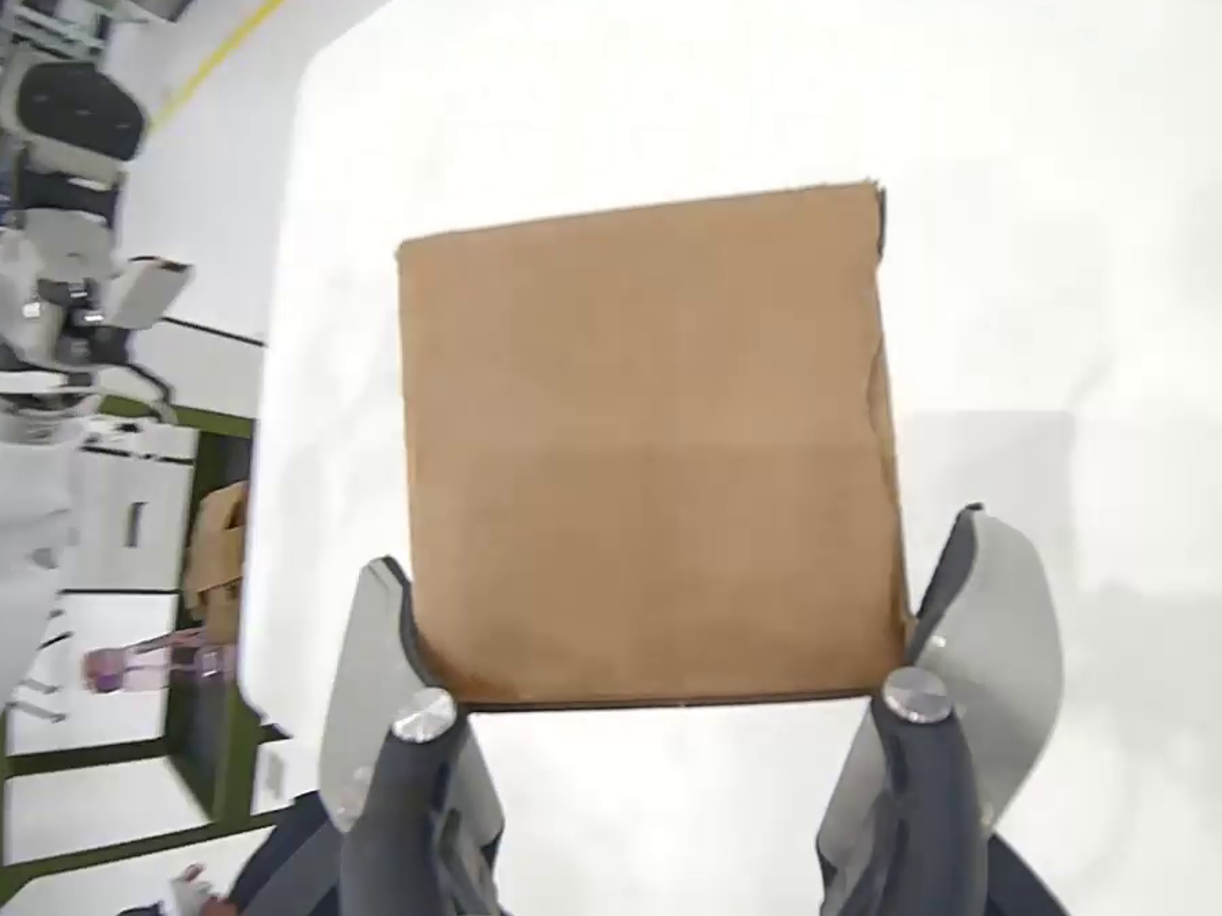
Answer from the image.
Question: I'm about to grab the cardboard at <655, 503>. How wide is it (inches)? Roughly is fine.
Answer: 3

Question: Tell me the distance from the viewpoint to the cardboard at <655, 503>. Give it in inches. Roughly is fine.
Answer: 4

